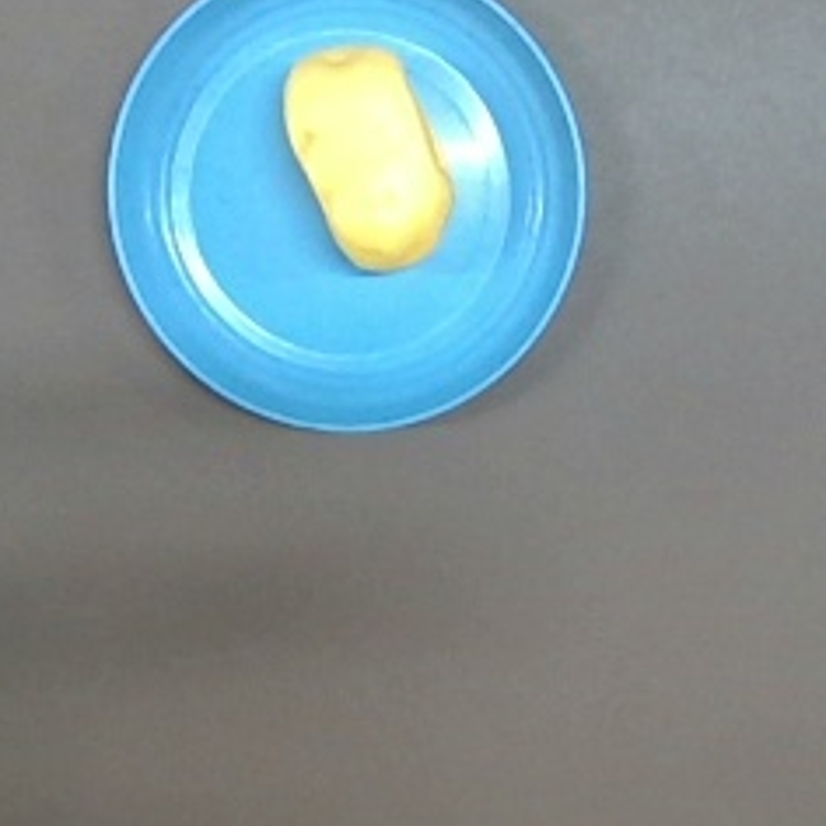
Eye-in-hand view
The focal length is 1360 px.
[request] The potato at (369, 152) to the plate at (488, 320), how far?
[reply] 9.0 cm
[request] With the gripper opened to 8 cm, will the potato fit between the fingers? Reply YES or NO.
[reply] YES
[request] The potato — real length?
[reply] 9.1 cm
[request] depth of the potato
[reply] 52.8 cm
